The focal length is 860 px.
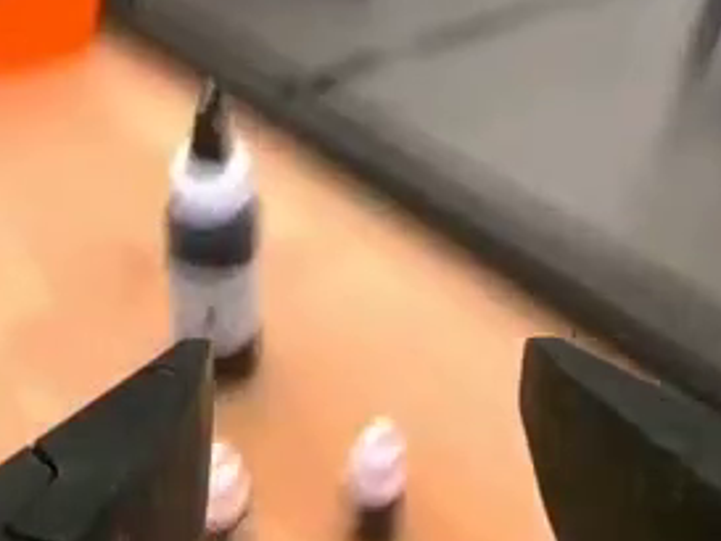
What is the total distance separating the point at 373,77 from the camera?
252.6 centimetres

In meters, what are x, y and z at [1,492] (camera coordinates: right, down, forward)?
(-0.028, 0.017, 0.064)

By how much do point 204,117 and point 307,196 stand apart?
6.29 inches

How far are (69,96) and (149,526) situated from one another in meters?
0.49

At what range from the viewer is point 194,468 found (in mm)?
91

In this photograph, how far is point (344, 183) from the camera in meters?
0.45

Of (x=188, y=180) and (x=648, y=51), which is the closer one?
(x=188, y=180)

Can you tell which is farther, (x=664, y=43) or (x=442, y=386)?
(x=664, y=43)

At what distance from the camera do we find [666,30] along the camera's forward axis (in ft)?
9.49

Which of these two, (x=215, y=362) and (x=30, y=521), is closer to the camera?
(x=30, y=521)

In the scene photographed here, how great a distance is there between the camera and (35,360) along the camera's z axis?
341mm

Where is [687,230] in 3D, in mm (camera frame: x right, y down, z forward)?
(723, -91, 1967)

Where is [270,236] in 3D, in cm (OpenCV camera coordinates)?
(-4.5, -1.7, 41.6)

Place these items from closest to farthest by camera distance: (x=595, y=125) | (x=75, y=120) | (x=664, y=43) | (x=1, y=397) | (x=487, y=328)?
1. (x=1, y=397)
2. (x=487, y=328)
3. (x=75, y=120)
4. (x=595, y=125)
5. (x=664, y=43)

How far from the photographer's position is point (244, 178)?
299mm

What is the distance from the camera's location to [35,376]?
334mm

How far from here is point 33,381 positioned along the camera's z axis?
1.088ft

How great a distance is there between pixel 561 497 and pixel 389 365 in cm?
25.3

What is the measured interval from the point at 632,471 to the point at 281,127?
418mm

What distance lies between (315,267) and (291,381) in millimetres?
72

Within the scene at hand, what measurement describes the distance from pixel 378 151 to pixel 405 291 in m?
0.10

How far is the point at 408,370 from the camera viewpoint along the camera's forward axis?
13.77 inches

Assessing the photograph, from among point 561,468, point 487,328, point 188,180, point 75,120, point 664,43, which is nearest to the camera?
point 561,468
